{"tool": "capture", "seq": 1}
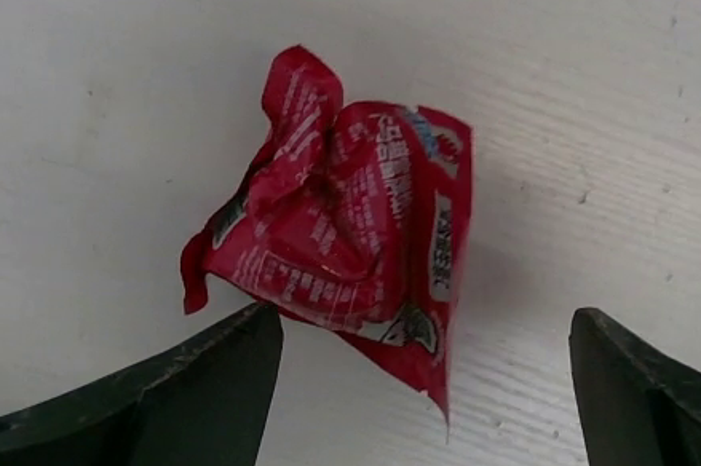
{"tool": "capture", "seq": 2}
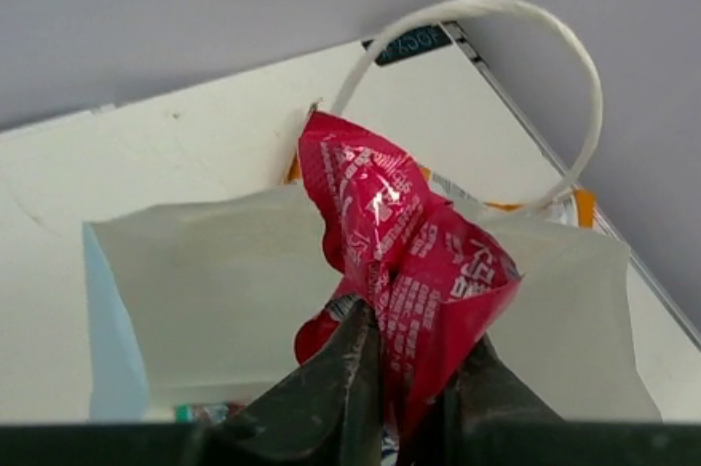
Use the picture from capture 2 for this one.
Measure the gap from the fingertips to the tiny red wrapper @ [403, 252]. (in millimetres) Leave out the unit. 31
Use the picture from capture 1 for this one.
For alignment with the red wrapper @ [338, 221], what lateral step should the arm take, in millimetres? left 20
